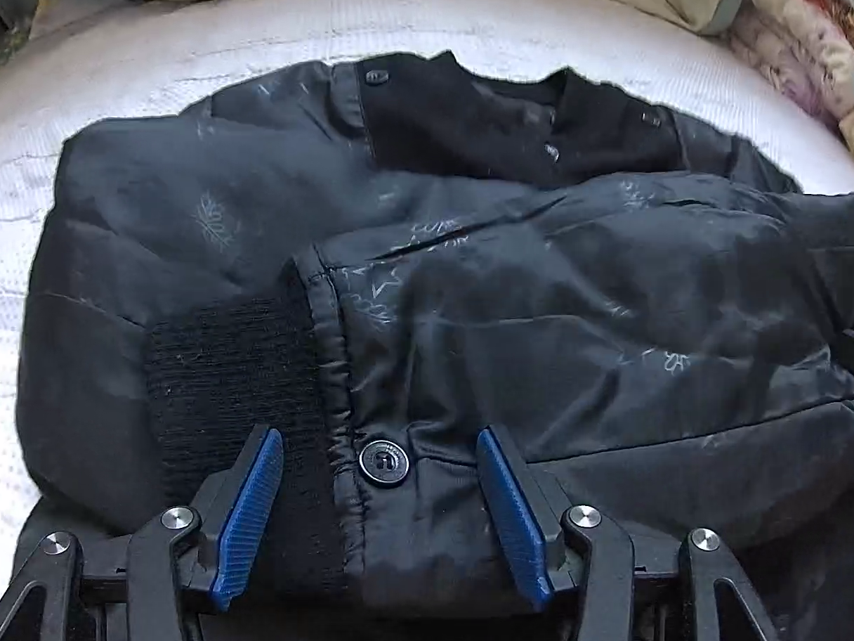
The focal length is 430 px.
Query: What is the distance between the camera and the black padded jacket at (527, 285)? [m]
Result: 0.125 m
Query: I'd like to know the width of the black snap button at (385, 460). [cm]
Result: 1.2 cm
